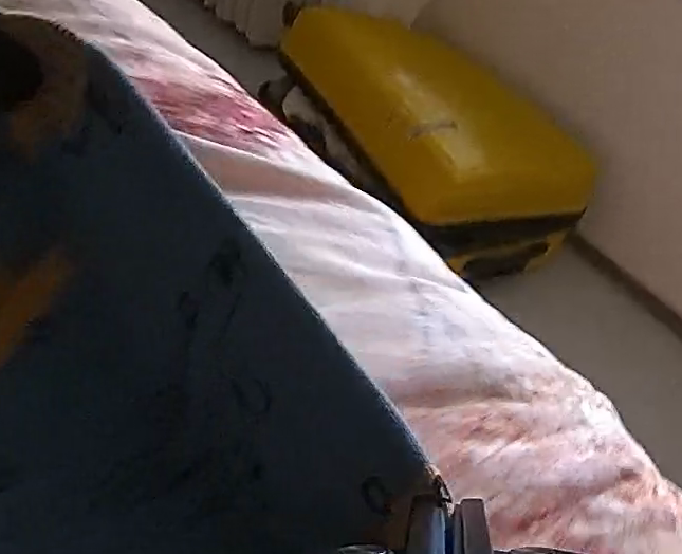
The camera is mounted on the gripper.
> Any pink bedspread in view?
yes
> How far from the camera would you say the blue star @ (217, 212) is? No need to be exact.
I don't see any blue star in this image.
> Tell me the distance between the spot at pixel (360, 93) and the spot at pixel (642, 301). No need to be exact.
0.7 m
